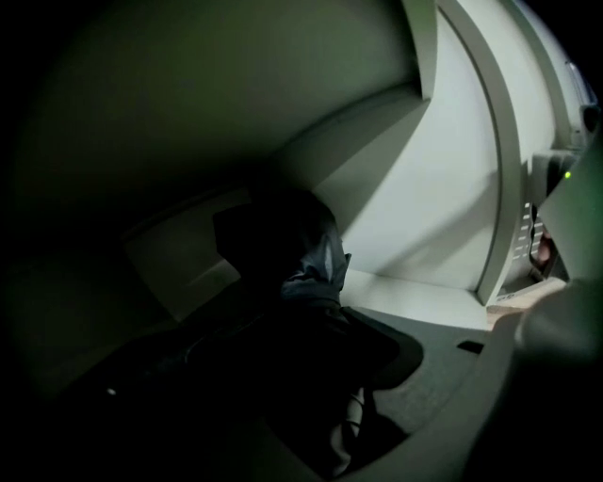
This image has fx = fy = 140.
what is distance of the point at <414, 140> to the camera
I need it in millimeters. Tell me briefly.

From the lens, the point at <414, 140> is about 88 millimeters away.

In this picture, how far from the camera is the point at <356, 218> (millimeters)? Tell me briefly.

From the viewpoint of this photo, the point at <356, 218> is 169 millimeters away.

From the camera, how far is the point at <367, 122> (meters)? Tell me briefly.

Relative to the camera, the point at <367, 122> sits at a depth of 0.105 meters.

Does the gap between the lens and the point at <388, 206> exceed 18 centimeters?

no

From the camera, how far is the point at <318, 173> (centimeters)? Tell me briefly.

The camera is separated from the point at <318, 173> by 17.3 centimeters.

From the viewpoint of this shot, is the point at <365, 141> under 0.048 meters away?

no

